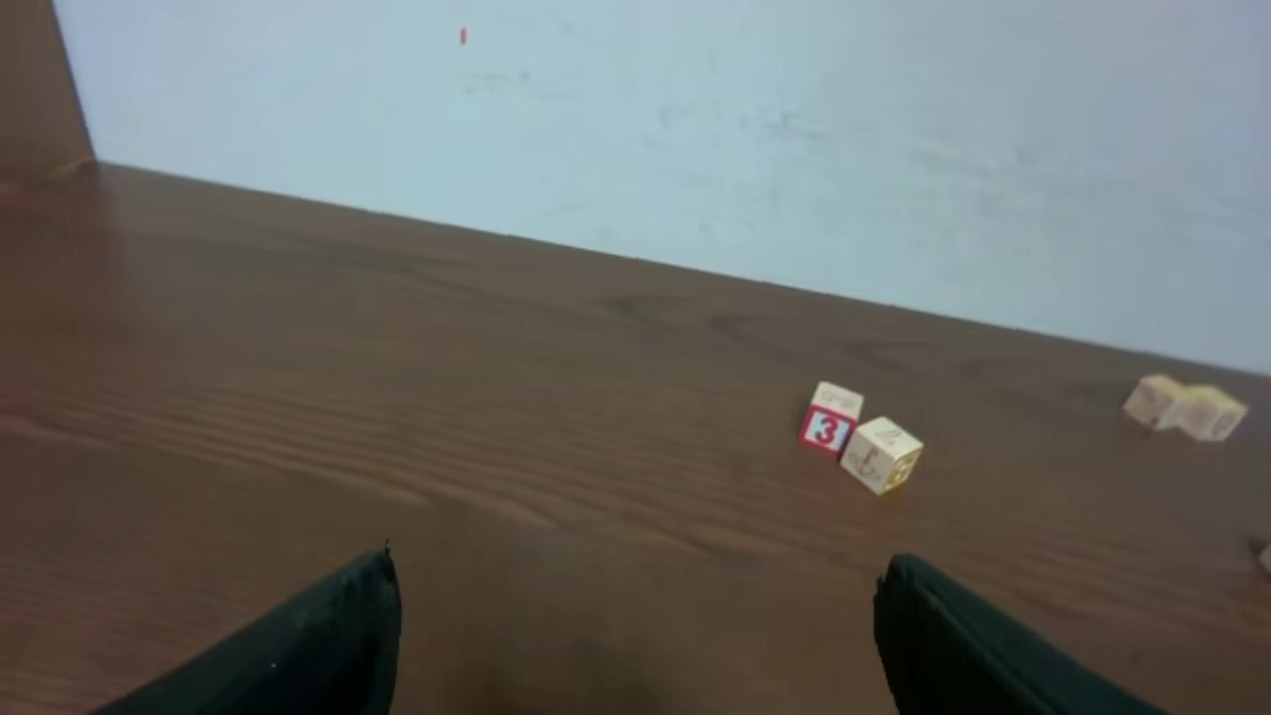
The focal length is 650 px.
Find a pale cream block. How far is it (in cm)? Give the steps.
Position in the image: (1158, 398)
Endpoints: (1144, 424), (1170, 380)
Apparent size = sqrt((1170 - 1144)^2 + (424 - 380)^2) = 51 px
Physical size: about 3.9 cm
Depth = focal length * physical size / apparent size = 650 * 3.9 / 51 = 49.7 cm
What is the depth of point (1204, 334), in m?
0.613
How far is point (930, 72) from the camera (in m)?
0.518
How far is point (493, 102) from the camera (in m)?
0.559
